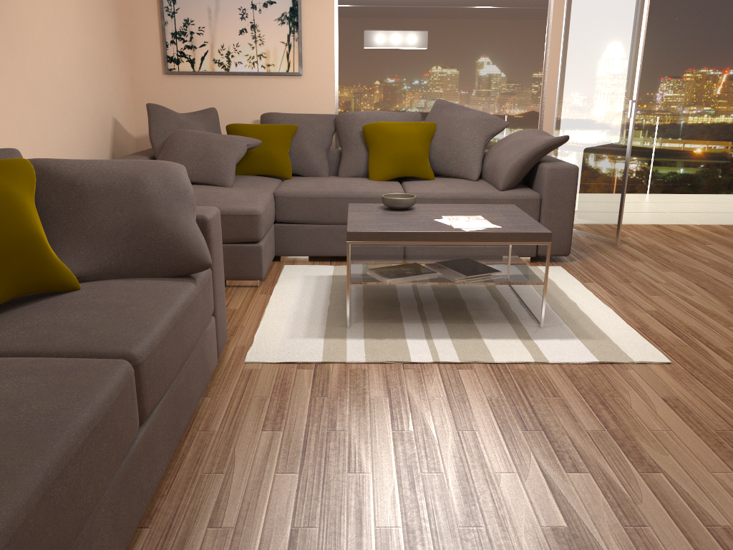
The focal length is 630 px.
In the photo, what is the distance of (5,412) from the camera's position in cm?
147

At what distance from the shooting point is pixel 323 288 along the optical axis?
424 centimetres

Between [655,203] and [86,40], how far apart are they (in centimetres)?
630

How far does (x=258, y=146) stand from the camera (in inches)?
211

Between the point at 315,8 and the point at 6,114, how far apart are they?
295 centimetres

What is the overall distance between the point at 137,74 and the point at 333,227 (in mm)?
2609

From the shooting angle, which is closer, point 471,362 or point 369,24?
point 471,362

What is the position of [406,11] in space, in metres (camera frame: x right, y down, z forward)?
(0.37, -2.40, 5.79)

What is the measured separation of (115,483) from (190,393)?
0.77 m

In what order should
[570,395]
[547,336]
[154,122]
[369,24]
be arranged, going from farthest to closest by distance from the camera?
[369,24]
[154,122]
[547,336]
[570,395]

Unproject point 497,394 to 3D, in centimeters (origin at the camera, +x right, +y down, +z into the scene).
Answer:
(58, 53, 282)

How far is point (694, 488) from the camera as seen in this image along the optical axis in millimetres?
2166

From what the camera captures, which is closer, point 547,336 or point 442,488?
point 442,488

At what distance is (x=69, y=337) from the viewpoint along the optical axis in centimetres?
195

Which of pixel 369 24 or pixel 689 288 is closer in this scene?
pixel 689 288

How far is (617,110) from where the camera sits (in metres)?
5.38

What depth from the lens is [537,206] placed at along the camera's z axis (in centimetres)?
480

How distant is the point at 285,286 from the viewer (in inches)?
169

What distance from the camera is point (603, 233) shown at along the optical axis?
5681mm

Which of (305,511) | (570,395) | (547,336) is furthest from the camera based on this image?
(547,336)

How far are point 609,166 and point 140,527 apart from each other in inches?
191

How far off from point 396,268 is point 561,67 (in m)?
3.31

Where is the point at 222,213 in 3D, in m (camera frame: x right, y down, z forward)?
(-0.94, -0.40, 4.13)
